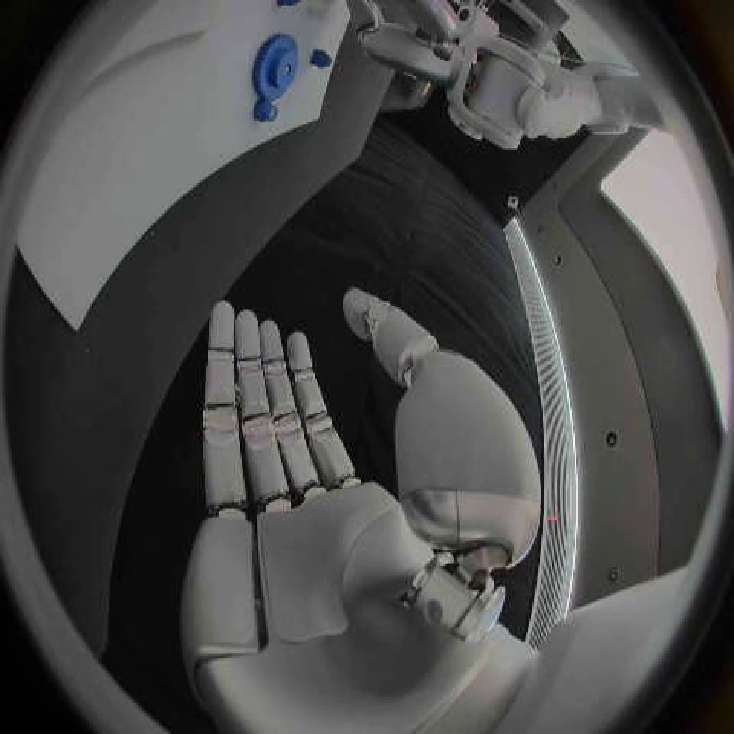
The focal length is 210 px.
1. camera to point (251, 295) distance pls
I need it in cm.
60.9 centimeters
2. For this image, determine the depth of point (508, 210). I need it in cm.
209.9 centimeters
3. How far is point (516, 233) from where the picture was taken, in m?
2.036 meters
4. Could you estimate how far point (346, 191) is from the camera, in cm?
96.8 centimeters
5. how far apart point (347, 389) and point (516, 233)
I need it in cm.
286.3 centimeters
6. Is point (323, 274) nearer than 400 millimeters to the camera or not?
No
